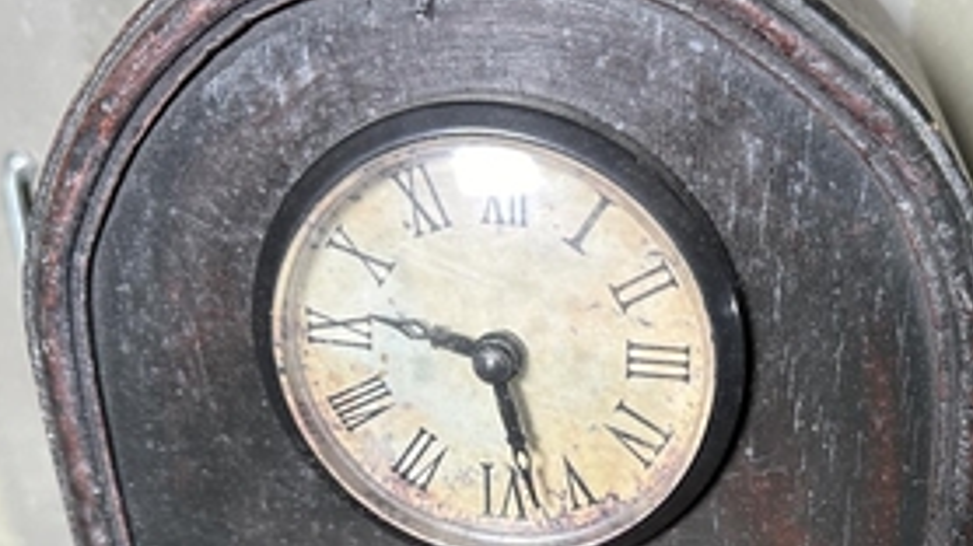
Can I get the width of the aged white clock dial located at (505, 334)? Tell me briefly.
Best guess: 0.115 meters.
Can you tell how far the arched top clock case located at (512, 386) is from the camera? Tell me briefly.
Looks like 0.519 meters.
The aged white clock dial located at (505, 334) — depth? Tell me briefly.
0.513 meters, roughly.
